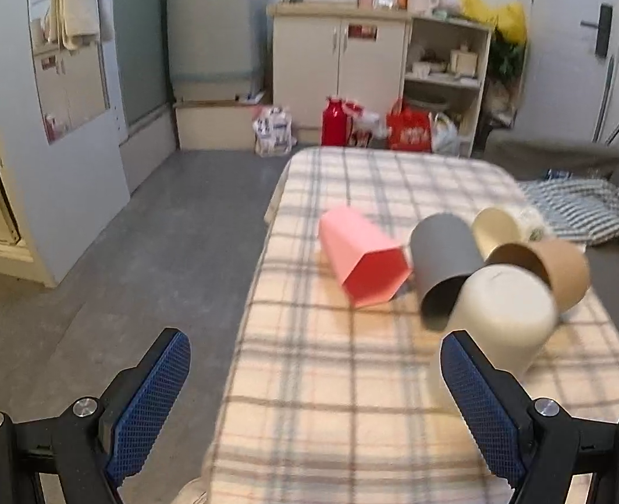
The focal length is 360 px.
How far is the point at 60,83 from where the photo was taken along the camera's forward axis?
35.04 inches

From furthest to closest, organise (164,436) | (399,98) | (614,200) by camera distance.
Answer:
(399,98), (614,200), (164,436)

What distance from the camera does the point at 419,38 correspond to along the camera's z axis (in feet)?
5.726

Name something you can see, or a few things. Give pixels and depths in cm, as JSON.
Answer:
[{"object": "pink faceted cup", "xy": [362, 260], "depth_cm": 29.2}, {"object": "white cup", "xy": [505, 313], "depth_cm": 18.5}, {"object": "grey cup", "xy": [440, 266], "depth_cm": 27.9}, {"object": "tan cup", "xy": [554, 266], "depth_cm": 24.7}, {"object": "plaid-covered table", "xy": [357, 420], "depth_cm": 23.5}, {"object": "cream printed cup", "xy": [499, 231], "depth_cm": 34.8}]

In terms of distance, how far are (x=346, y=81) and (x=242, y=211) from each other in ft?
3.066

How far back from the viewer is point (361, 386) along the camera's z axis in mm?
259

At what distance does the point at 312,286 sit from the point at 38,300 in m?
1.121

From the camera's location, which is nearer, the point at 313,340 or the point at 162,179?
the point at 313,340

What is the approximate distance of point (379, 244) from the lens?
0.984ft

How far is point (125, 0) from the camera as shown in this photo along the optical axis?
3.792 ft

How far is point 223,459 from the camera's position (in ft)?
0.681

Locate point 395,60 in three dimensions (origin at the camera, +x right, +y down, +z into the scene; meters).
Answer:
(0.449, -0.996, 1.647)

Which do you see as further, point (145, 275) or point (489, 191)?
point (145, 275)

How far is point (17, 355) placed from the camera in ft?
2.536

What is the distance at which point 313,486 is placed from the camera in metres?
0.195

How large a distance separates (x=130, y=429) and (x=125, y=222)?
4.797 ft

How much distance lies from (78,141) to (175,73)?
2.812ft

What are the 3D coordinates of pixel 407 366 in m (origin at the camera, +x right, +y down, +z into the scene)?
(0.079, 0.093, 0.273)
